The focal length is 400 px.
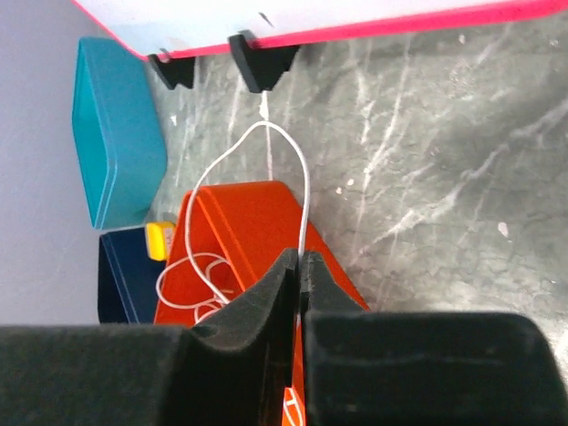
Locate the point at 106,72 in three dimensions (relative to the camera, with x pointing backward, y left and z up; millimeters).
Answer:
(-456, 197, 157)

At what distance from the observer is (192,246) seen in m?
0.29

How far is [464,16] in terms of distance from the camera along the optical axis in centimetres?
10.6

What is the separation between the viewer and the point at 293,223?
235 millimetres

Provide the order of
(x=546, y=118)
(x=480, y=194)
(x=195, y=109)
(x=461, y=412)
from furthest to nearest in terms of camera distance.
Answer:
(x=195, y=109) > (x=480, y=194) > (x=546, y=118) > (x=461, y=412)

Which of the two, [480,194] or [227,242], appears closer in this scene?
[480,194]

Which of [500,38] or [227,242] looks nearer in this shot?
[500,38]

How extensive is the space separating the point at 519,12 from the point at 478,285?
0.10 m

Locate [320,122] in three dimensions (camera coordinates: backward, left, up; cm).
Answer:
(-22.4, -2.1, 5.1)

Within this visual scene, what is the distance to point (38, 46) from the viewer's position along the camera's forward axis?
25.47 inches

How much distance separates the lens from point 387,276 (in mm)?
195

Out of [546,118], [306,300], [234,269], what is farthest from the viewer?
[234,269]

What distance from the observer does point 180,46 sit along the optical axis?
29.1 centimetres

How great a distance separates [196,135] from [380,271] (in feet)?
0.79

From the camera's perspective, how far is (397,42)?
0.566ft

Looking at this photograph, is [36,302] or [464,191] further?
[36,302]

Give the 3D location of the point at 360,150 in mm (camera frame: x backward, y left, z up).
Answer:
(-200, -40, 32)

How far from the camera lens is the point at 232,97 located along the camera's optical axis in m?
0.31

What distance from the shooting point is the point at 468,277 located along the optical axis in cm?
15.7

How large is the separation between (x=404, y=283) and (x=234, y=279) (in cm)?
17.5

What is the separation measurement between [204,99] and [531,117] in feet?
0.91

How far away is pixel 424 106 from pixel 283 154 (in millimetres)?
112

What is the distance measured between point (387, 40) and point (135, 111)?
34.7 centimetres
